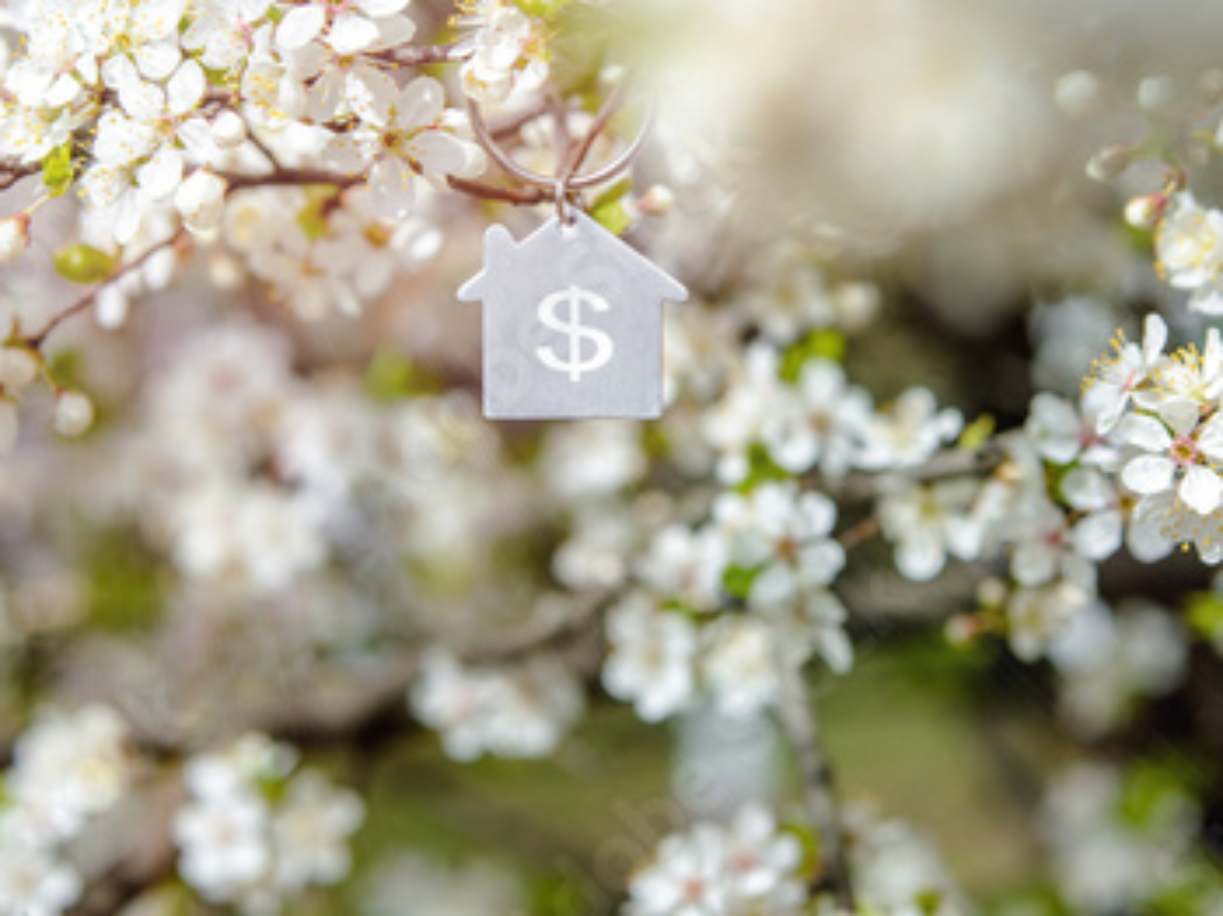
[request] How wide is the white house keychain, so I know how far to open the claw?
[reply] 2.9 centimeters.
